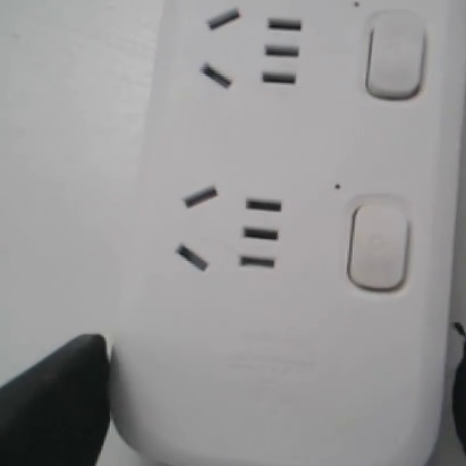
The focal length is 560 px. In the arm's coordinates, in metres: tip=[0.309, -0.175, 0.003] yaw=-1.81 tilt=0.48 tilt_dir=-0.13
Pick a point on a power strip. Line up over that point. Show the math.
Power strip: at (280, 348)
Spot straight below the gripper: (287, 396)
Offset right in the picture ~ -0.001 m
Offset up in the picture ~ 0.011 m
Picture right, in the arm's axes = (cos(yaw), sin(yaw)) = (cos(-1.81), sin(-1.81)) = (-0.237, -0.972)
Picture up, in the arm's axes = (-sin(yaw), cos(yaw)) = (0.972, -0.237)
Move = offset right * picture right + offset up * picture up = -0.001 * (-0.237, -0.972) + 0.011 * (0.972, -0.237) = (0.011, -0.002) m
Goal = tip + move = (0.309, -0.175) + (0.011, -0.002) = (0.320, -0.177) m
Distance to move = sqrt(0.011**2 + (-0.002)**2) = 0.011 m
Already lined up (within 0.02 m)? 0.011 < 0.02, so yes
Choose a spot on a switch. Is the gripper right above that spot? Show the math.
Switch: at (399, 33)
Spot straight below the gripper: (287, 396)
Offset right in the picture ~ 0.025 m
Offset up in the picture ~ 0.079 m
Picture right, in the arm's axes = (cos(yaw), sin(yaw)) = (cos(-1.81), sin(-1.81)) = (-0.237, -0.972)
Picture up, in the arm's axes = (-sin(yaw), cos(yaw)) = (0.972, -0.237)
Move = offset right * picture right + offset up * picture up = 0.025 * (-0.237, -0.972) + 0.079 * (0.972, -0.237) = (0.071, -0.043) m
Goal = tip + move = (0.309, -0.175) + (0.071, -0.043) = (0.380, -0.218) m
Distance to move = sqrt(0.071**2 + (-0.043)**2) = 0.083 m
Lined up (within 0.02 m)? 0.083 >= 0.02, so no
